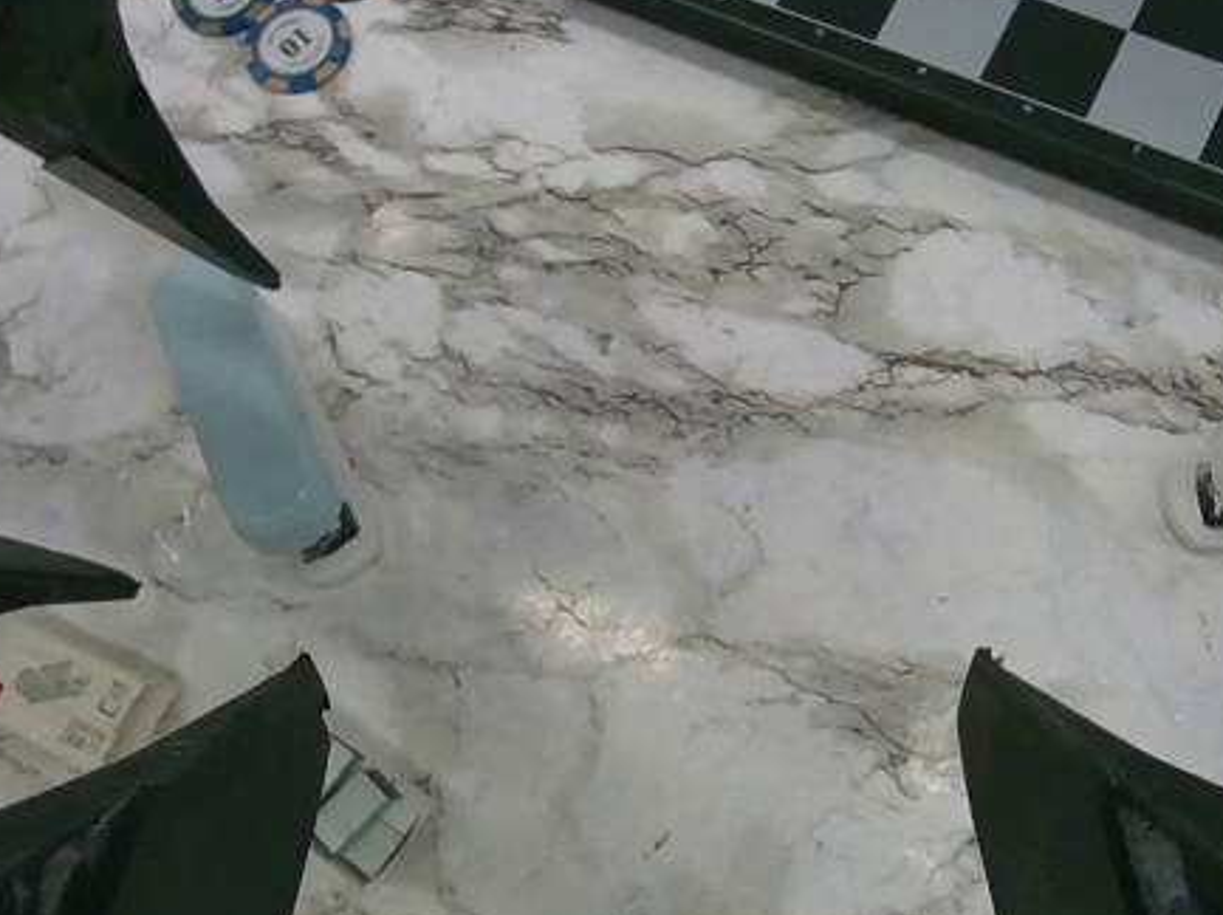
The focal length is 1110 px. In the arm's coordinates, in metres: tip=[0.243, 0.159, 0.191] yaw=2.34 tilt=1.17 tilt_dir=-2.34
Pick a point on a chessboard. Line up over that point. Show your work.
Chessboard: at (1102, 40)
Where the gripper would land: (719, 805)
Gap right in the image ≈ 0.129 m
Gap up in the image ≈ 0.231 m
Image right, in the arm's axes = (cos(yaw), sin(yaw)) = (cos(2.34), sin(2.34)) = (-0.696, 0.718)
Image up, in the arm's axes = (-sin(yaw), cos(yaw)) = (-0.718, -0.696)
Move = gap right × image right + gap up × image up = 0.129 × (-0.696, 0.718) + 0.231 × (-0.718, -0.696) = (-0.256, -0.068) m
New position = tip + move = (0.243, 0.159) + (-0.256, -0.068) = (-0.013, 0.091) m
Length of the move = √((-0.256)² + (-0.068)²) = 0.265 m
Lined up to begin with (within 0.02 m)? 0.265 ≥ 0.02, so no
